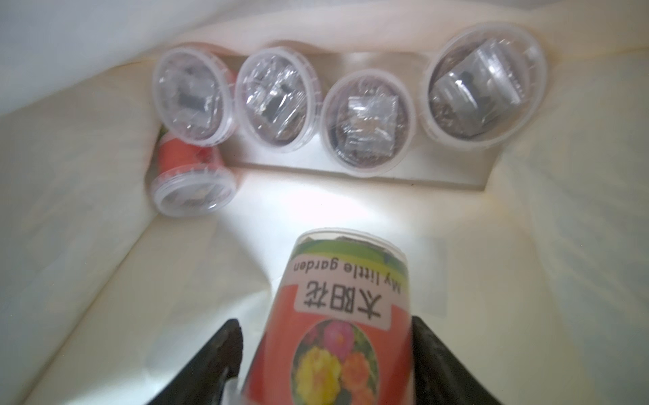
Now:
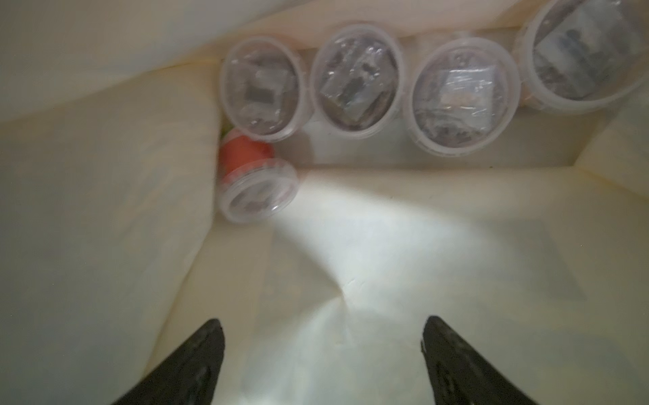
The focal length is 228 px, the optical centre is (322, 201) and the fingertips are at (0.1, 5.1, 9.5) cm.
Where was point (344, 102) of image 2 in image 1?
[268, 117]
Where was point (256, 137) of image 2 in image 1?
[189, 141]
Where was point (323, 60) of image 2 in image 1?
[246, 75]
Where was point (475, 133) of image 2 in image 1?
[381, 157]
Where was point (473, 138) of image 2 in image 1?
[380, 161]
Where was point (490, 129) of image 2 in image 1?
[393, 154]
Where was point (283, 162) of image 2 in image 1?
[215, 167]
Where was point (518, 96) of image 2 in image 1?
[416, 127]
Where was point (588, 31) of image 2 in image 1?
[480, 75]
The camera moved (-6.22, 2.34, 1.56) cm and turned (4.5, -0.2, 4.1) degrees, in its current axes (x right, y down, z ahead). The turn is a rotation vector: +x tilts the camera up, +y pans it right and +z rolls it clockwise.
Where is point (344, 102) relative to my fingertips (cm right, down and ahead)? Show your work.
Match in image 1: (268, 117)
Lens distortion: small
Without the rotation = (268, 117) rotated by (-4.5, 0.2, -4.1) degrees = (265, 141)
Shift in x = 265 - 344 = -79 px
Pixels from centre = 265 - 322 = -57 px
Depth = (focal length × move right - pixels from centre × move ahead) / shift = (228 × (-6.22) - (-57) × 1.56) / (-79) = (-1418.16 - (-88.92)) / (-79) = -1329.24 / (-79) = 16.8 cm
Right of the camera ≈ 1.7 cm
Down from the camera ≈ -6.9 cm
From the fingertips = (right, down, depth) - fingertips = (1.7, -6.9, 16.8) - (0.1, 5.1, 9.5) = (1.6, -12.0, 7.3) cm
Between the fingers? no
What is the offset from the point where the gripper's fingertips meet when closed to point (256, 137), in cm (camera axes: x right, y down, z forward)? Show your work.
Match in image 1: (189, 141)
Lens distortion: small
Without the rotation = (189, 141) rotated by (-4.5, 0.2, -4.1) degrees = (189, 169)
Shift in x = 189 - 256 = -67 px
Pixels from centre = 189 - 322 = -133 px
Depth = (focal length × move right - pixels from centre × move ahead) / shift = (228 × (-6.22) - (-133) × 1.56) / (-67) = (-1418.16 - (-207.48)) / (-67) = -1210.68 / (-67) = 18.1 cm
Right of the camera ≈ -5.2 cm
Down from the camera ≈ -4.8 cm
From the fingertips = (right, down, depth) - fingertips = (-5.2, -4.8, 18.1) - (0.1, 5.1, 9.5) = (-5.3, -9.9, 8.6) cm
Between the fingers? no
